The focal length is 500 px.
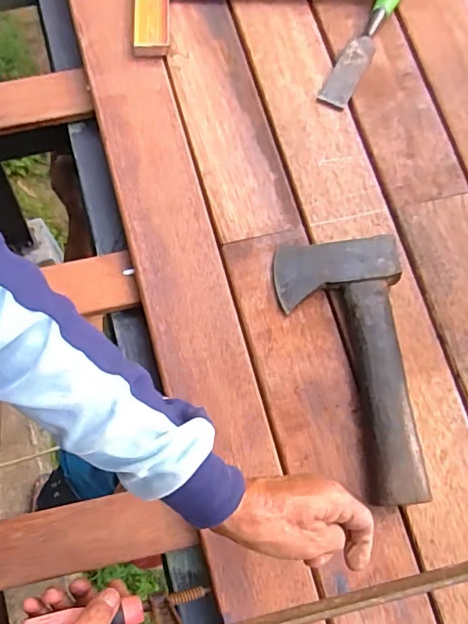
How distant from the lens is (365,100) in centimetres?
66.3

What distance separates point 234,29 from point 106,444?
1.853 ft

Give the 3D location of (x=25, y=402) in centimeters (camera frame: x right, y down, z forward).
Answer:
(-12.1, 5.3, 27.0)

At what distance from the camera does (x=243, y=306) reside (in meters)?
0.530

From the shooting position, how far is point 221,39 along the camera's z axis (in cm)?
67.5

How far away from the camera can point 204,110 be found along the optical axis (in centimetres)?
62.6

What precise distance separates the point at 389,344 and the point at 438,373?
63 millimetres

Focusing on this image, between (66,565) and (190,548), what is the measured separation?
119 millimetres

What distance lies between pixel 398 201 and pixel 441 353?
0.564 ft

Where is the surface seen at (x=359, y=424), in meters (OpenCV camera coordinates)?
(0.115, 0.113, 0.482)

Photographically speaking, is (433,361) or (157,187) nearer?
(433,361)

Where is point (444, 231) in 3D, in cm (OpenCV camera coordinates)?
(20.9, -6.7, 59.4)

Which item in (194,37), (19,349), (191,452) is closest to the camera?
(19,349)

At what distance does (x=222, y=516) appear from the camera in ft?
1.003

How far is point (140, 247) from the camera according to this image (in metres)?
0.543

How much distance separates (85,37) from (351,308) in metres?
0.424

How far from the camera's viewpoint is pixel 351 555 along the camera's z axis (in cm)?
36.0

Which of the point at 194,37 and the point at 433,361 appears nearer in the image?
the point at 433,361

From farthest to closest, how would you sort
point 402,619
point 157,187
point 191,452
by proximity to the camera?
point 157,187, point 402,619, point 191,452

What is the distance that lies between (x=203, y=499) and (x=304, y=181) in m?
0.401

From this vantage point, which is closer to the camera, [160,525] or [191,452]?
[191,452]

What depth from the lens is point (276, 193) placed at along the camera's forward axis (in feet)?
1.941

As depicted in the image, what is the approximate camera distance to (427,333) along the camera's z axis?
53.5cm
